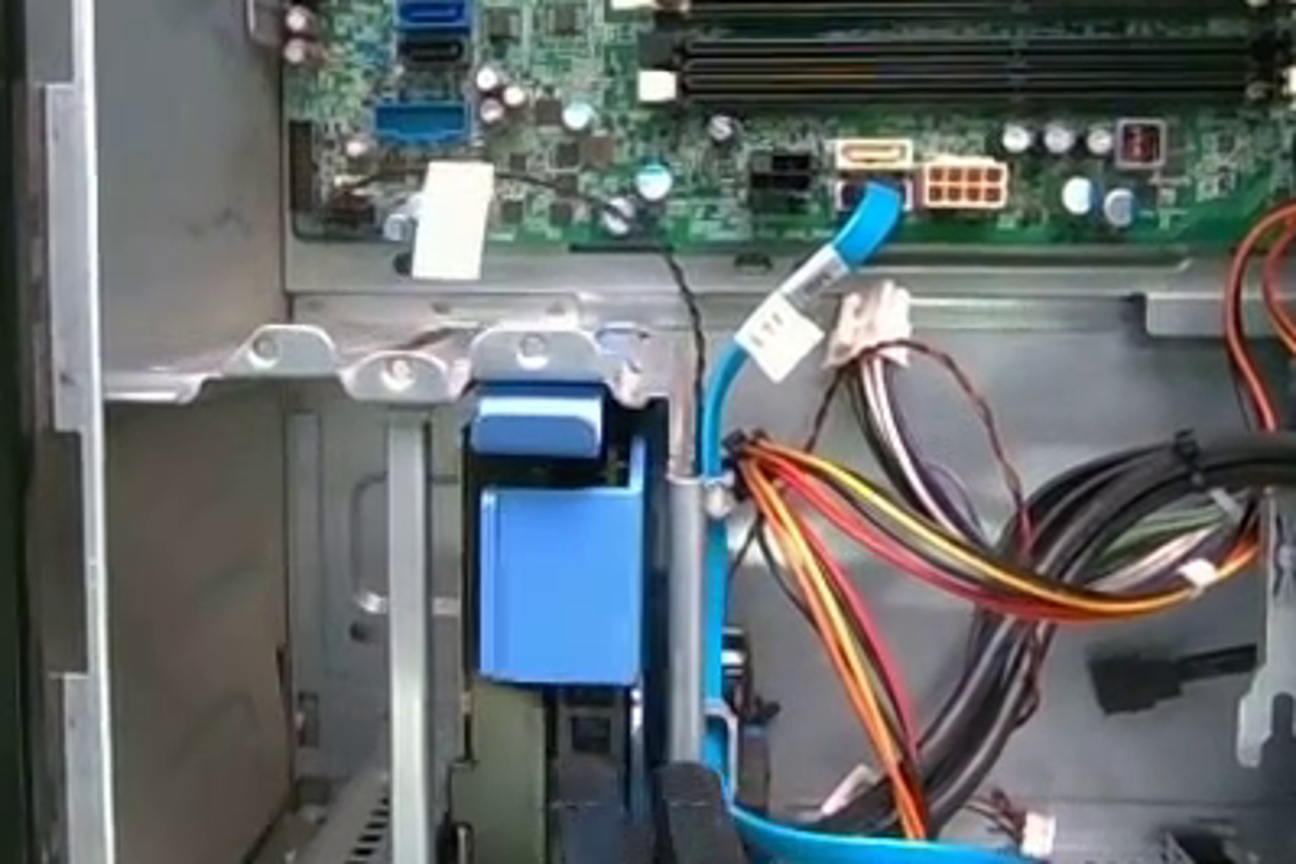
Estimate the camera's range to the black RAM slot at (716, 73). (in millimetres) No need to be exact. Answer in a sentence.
The distance between the lens and the black RAM slot at (716, 73) is 296 mm.
